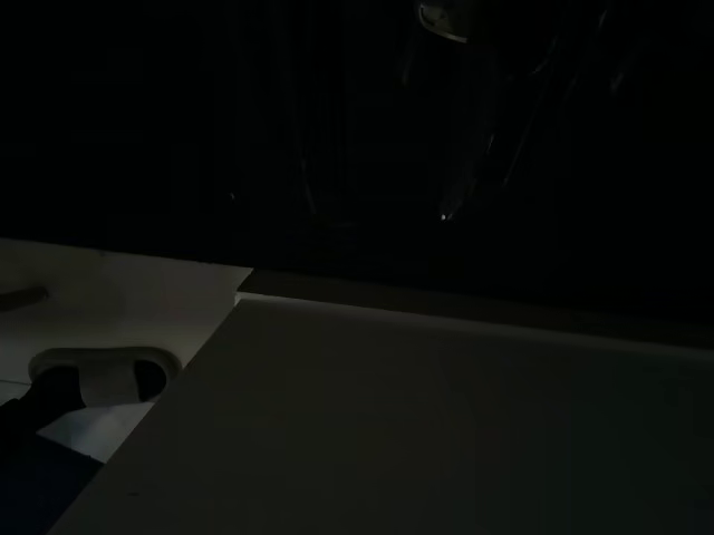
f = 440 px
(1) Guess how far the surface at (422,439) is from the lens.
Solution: 37.9 centimetres.
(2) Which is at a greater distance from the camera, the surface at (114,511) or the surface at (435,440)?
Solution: The surface at (435,440).
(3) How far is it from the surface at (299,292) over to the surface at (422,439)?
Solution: 32.3 centimetres.
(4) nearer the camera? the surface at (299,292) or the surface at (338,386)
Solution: The surface at (338,386).
